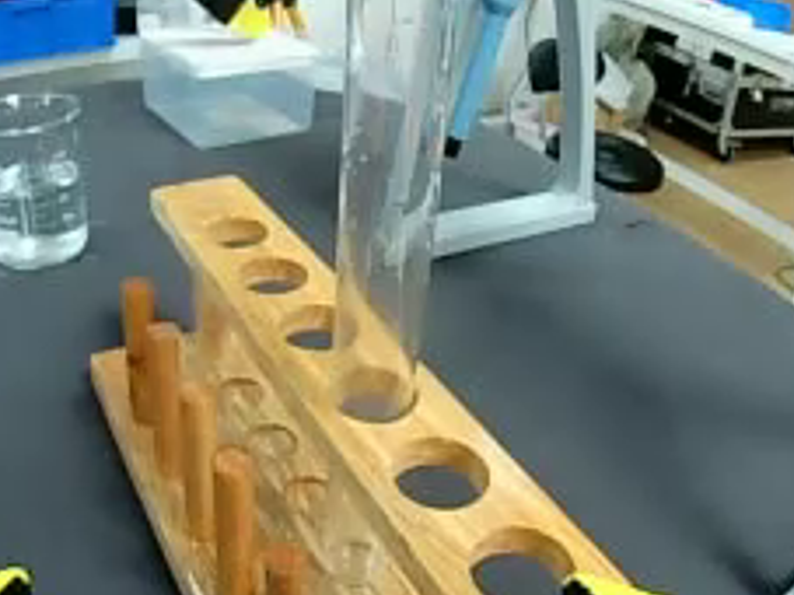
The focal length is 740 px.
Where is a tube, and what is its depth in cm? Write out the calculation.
Pixel: (397, 85)
Edges: (343, 128), (444, 133)
Size in the image = √((444 - 343)² + (133 - 128)²) = 101 px
True size ≈ 1.9 cm
Depth = focal length · true size / size in the image = 740 · 1.9 / 101 = 13.9 cm
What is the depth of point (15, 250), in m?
0.377
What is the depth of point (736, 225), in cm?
228.1
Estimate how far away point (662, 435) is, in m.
0.290
